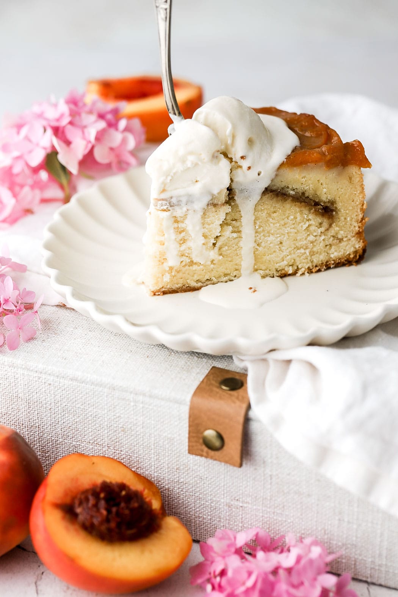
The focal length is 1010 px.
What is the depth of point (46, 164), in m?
0.542
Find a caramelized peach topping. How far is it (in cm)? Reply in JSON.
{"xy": [317, 143], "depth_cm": 44.8}
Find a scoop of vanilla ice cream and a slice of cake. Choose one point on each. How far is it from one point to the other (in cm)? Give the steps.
Scoop of vanilla ice cream: pixel (247, 143), depth ≈ 42.8 cm
Slice of cake: pixel (251, 198), depth ≈ 43.9 cm
Difference across the image ≈ 2.2 cm
Depth difference = 43.9 - 42.8 = 1.1 cm
Total distance = √(difference across the image² + depth difference²) = √(2.2² + 1.1²) = 2.5 cm
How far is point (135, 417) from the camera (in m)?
0.391
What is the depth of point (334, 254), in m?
0.457
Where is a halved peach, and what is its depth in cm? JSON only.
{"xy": [147, 100], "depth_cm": 67.2}
